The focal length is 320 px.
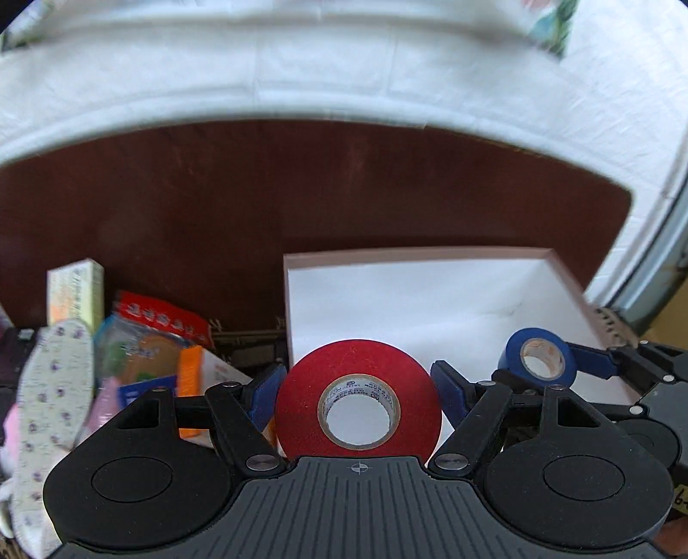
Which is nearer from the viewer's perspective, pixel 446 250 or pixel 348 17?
pixel 348 17

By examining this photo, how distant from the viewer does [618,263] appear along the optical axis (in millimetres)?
467

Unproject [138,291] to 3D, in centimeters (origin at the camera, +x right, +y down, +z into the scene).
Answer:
(-20.4, -0.1, 25.0)

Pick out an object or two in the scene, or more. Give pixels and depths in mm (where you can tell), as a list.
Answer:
- pale carton (75, 288)
- blue roll (514, 353): 199 mm
- red tape roll (301, 413): 122 mm
- patterned insole (52, 387)
- open cardboard box (563, 275): 310 mm

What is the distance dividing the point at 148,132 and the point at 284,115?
9.6 centimetres

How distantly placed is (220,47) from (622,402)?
45.4 centimetres

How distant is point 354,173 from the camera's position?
224mm

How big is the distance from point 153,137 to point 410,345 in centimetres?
31.5

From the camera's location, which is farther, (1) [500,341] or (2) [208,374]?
(1) [500,341]

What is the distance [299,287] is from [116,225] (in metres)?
0.168

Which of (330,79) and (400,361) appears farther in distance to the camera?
(330,79)

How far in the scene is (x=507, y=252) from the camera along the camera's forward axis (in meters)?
0.302

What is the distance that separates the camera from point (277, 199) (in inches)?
8.90

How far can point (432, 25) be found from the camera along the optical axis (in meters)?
0.174

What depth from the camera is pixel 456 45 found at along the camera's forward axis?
188 mm

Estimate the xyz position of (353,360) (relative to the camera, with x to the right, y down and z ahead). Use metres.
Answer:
(-0.001, 0.029, 0.136)

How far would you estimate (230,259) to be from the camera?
0.253 meters

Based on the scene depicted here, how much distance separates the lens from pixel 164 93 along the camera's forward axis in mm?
167
